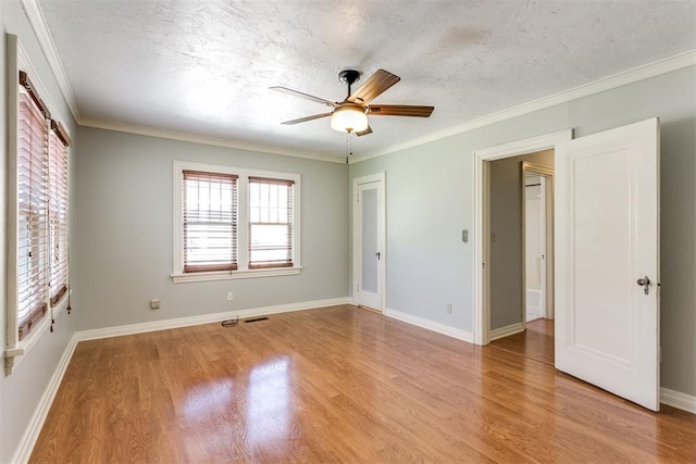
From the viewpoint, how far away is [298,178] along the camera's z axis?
5414 millimetres

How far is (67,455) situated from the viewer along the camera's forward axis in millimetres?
1938

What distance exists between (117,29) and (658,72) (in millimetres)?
3833

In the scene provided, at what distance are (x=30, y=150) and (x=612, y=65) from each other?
13.2 feet

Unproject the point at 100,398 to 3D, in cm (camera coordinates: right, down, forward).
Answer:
(-188, 127, 260)

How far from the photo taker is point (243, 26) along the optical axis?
2.13 meters

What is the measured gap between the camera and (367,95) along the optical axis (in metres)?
2.33

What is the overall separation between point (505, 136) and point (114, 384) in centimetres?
434

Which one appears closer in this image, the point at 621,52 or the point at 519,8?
the point at 519,8

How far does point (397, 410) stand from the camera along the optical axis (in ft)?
7.99

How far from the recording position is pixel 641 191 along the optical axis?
246 cm

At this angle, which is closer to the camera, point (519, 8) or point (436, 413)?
point (519, 8)

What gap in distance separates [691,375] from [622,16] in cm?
248

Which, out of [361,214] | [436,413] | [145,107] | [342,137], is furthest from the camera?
[361,214]

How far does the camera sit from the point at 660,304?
2.56m

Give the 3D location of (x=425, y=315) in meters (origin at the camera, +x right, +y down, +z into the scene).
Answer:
(1.03, 1.11, 4.52)

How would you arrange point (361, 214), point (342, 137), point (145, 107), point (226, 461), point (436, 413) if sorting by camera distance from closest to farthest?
point (226, 461)
point (436, 413)
point (145, 107)
point (342, 137)
point (361, 214)

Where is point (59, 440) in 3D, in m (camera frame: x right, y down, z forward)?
(-1.76, 1.27, 2.07)

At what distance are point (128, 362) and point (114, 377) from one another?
34 cm

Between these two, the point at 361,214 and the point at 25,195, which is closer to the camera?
the point at 25,195

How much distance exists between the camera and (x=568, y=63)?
8.48ft

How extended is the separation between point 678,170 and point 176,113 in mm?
4499

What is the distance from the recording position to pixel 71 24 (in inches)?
83.7
